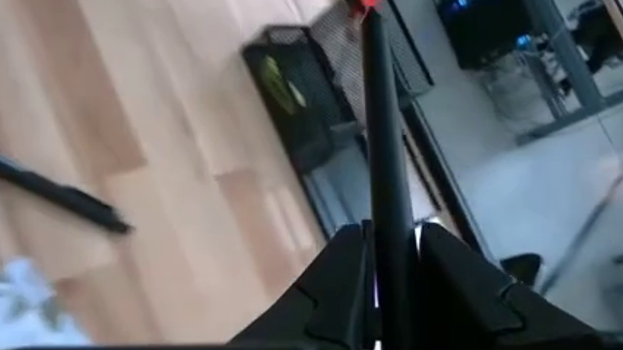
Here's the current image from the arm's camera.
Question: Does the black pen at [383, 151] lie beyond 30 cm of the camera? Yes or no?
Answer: No.

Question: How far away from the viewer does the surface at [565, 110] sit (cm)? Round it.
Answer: Estimated at 296 cm.

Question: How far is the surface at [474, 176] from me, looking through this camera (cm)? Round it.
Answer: The camera is 237 cm from the surface at [474, 176].

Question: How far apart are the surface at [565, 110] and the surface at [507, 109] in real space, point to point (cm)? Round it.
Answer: 39 cm or so.

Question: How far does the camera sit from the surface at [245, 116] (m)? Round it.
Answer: The surface at [245, 116] sits about 0.40 m away.

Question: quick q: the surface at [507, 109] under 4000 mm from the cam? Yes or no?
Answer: Yes.

